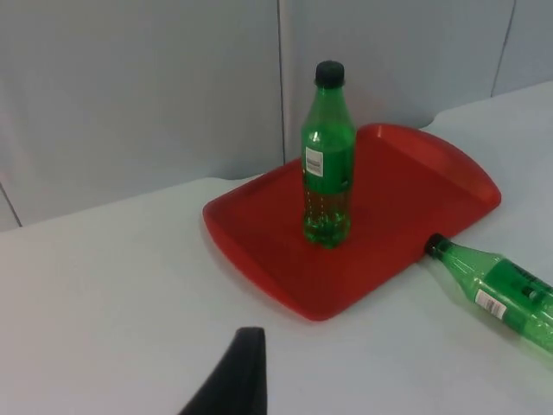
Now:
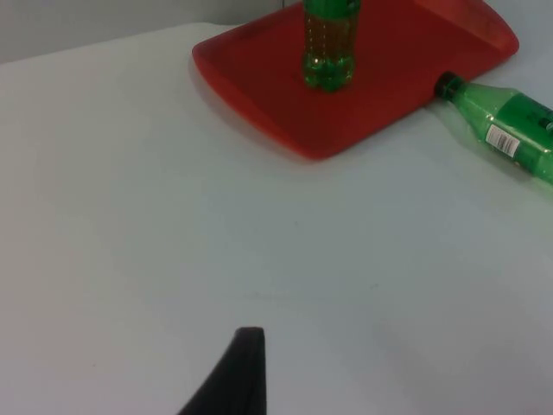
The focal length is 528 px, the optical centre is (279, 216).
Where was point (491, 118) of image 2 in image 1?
[479, 282]
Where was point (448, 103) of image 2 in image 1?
[438, 261]
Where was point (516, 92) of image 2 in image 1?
[500, 258]
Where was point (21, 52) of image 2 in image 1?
[46, 215]
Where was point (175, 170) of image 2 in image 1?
[188, 335]
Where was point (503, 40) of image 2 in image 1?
[487, 193]
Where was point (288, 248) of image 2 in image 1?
out of view
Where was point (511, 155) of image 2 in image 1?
[499, 317]
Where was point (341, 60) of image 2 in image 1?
[339, 218]
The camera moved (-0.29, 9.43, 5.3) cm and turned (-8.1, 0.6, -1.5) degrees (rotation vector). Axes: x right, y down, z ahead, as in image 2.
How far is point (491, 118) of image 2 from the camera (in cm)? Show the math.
Match in image 1: (479, 282)
Lens distortion: small
With the camera's turn undone = (479, 282) rotated by (8.1, -0.6, 1.5) degrees = (470, 212)
Parallax in y = 212 − 118 = 94 px
Pixels from centre = 212 − 216 = -4 px
Depth = (focal length × move down − pixels from centre × move ahead) / parallax = (528 × 9.43 − (-4) × 5.3) / 94 = (4979.04 − (-21.2)) / 94 = 5000.24 / 94 = 53.2 cm
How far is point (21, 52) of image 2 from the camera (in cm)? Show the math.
Match in image 1: (46, 215)
Lens distortion: small
With the camera's turn undone = (46, 215) rotated by (8.1, -0.6, 1.5) degrees = (38, 133)
Parallax in y = 133 − 52 = 81 px
Pixels from centre = 133 − 216 = -83 px
Depth = (focal length × move down − pixels from centre × move ahead) / parallax = (528 × 9.43 − (-83) × 5.3) / 81 = (4979.04 − (-439.9)) / 81 = 5418.94 / 81 = 66.9 cm
